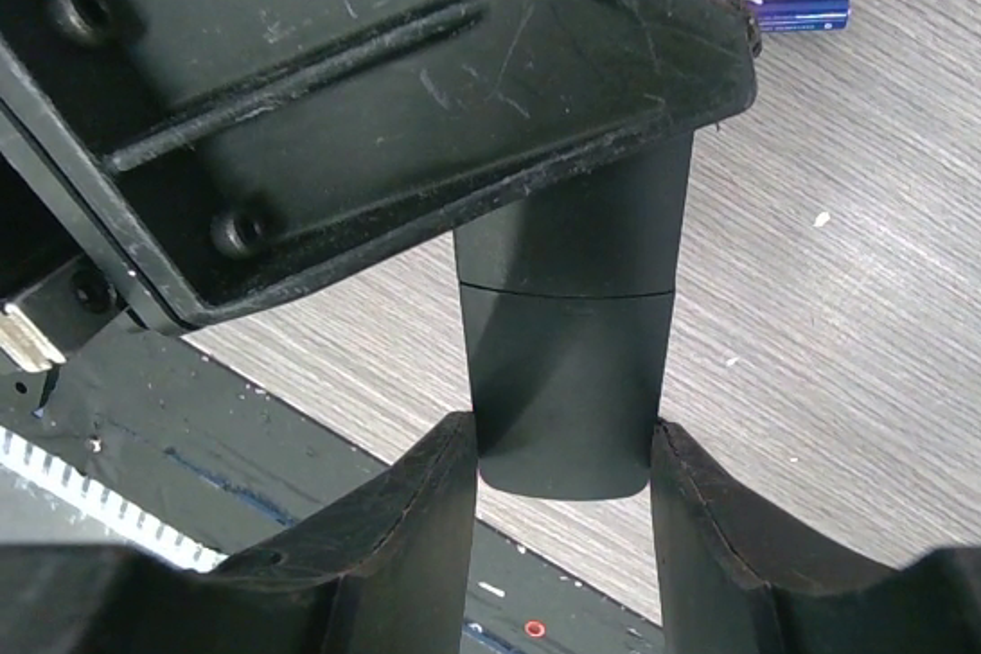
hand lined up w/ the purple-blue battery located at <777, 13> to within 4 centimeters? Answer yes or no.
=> No
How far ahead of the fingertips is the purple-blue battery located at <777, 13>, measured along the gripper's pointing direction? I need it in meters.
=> 0.133 meters
